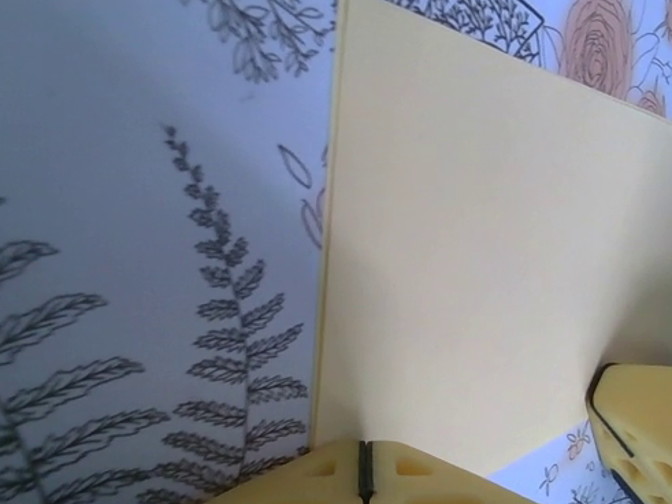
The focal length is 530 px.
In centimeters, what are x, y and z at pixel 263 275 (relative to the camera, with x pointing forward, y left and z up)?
(7.6, 1.0, -0.3)

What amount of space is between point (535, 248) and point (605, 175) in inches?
1.51

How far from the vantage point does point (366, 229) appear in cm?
8.8

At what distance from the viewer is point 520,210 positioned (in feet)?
0.39

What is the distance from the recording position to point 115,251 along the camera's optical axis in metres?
0.06

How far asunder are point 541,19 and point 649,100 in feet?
0.22

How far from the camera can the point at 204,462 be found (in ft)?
0.24

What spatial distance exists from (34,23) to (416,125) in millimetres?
58

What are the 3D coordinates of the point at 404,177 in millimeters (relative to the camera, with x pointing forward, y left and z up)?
(92, -12, 13)

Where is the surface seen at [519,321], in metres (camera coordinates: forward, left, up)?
(0.126, -0.044, -0.017)

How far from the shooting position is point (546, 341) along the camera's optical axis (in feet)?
0.45

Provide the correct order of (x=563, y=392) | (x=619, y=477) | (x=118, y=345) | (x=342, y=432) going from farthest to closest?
(x=619, y=477) → (x=563, y=392) → (x=342, y=432) → (x=118, y=345)

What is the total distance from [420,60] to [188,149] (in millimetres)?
45

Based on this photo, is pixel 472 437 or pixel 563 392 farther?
pixel 563 392

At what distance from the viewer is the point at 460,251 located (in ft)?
0.35

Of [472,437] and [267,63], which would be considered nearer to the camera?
[267,63]

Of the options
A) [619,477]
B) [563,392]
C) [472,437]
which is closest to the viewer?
[472,437]

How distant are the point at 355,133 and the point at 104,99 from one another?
37 mm

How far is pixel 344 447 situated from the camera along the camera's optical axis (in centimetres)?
8.6

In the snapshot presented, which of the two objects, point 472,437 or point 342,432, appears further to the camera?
point 472,437

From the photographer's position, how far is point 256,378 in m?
0.08

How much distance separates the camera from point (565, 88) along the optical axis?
0.12 metres

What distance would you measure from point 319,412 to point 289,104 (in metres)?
0.05
